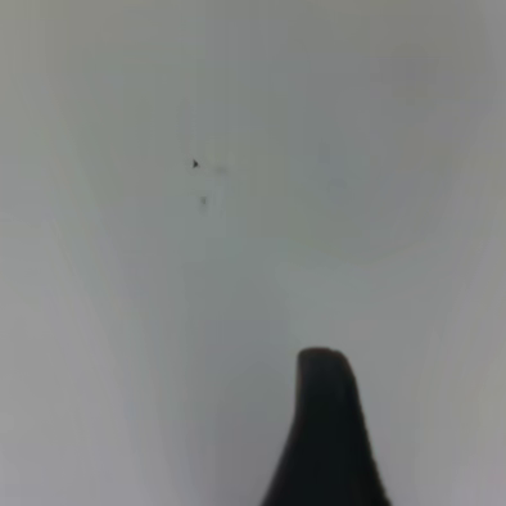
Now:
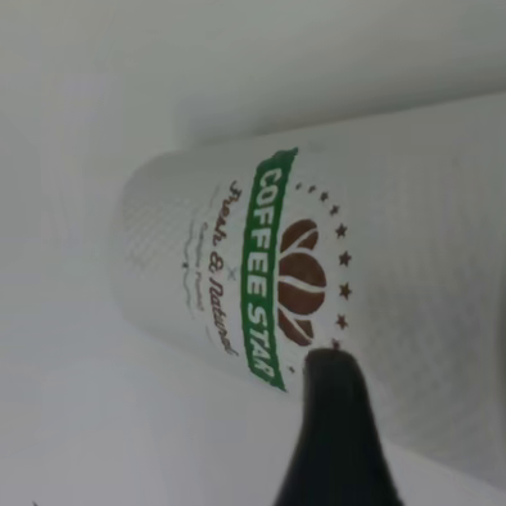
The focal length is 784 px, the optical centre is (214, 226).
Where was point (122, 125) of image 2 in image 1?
out of view
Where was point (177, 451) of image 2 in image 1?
[359, 93]
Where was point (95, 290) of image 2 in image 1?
out of view
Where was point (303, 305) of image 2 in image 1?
out of view
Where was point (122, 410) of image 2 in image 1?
[307, 68]
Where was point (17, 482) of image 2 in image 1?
[175, 161]
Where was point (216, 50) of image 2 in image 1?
out of view
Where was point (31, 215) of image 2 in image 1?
out of view
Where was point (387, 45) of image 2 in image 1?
out of view
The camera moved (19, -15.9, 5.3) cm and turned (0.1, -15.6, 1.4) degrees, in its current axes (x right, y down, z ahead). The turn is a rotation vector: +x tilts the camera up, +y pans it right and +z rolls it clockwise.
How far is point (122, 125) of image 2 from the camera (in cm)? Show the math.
Same point in image 1: out of view, so can't triangulate
Depth: about 28.7 cm
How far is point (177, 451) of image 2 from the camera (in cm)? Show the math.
Same point in image 1: (359, 93)
Lens distortion: small
Without the rotation = (359, 93) rotated by (-0.1, 15.6, -1.4) degrees = (594, 75)
Parallax in x = 594 - 177 = 417 px
Pixels from centre = 594 - 214 = 380 px
Depth = (focal length * move right - pixels from centre * move ahead) / parallax = (784 * 19 - 380 * 5.3) / 417 = (14896 - 2014) / 417 = 12882 / 417 = 30.9 cm
